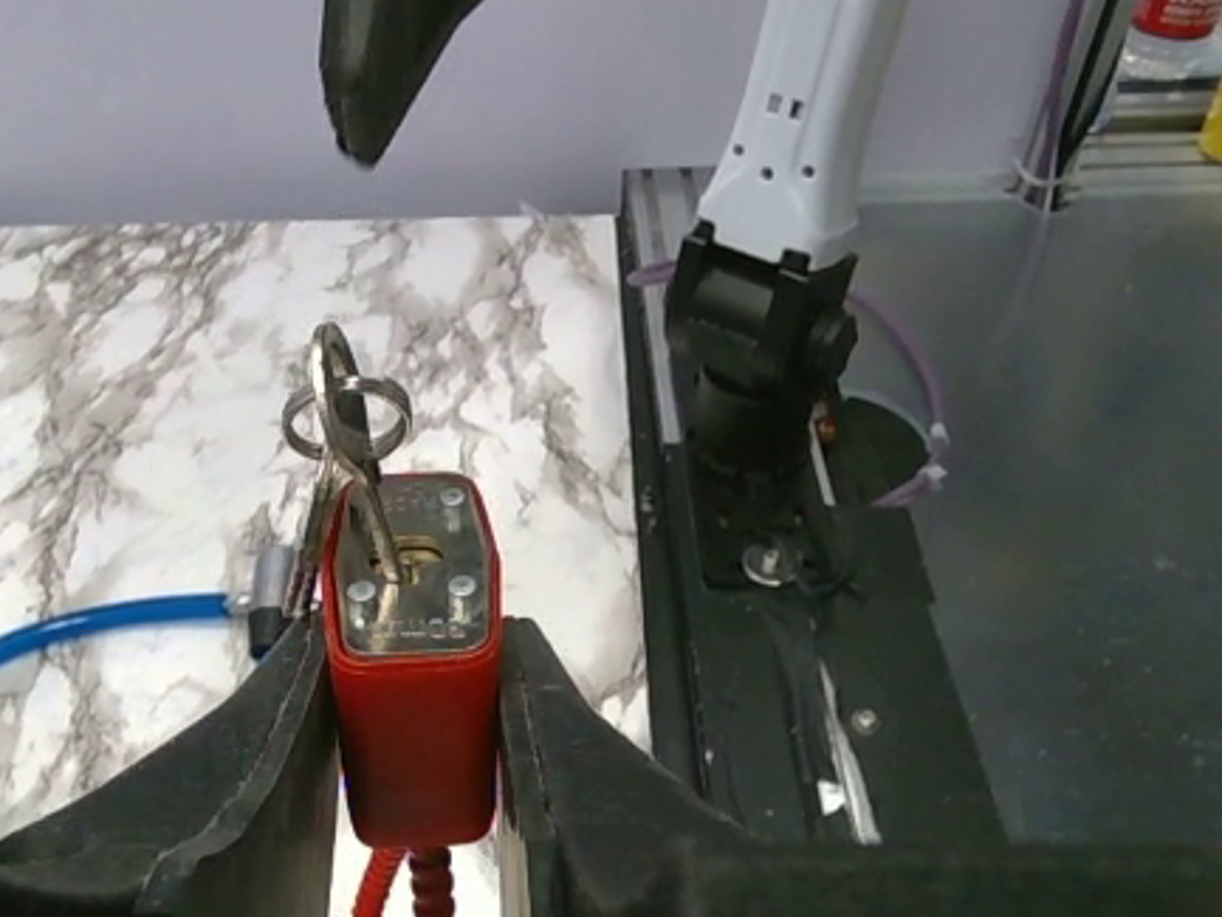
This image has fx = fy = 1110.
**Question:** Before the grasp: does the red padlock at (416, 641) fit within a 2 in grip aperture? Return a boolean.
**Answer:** true

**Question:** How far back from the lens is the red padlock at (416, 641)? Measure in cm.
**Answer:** It's 11.3 cm away.

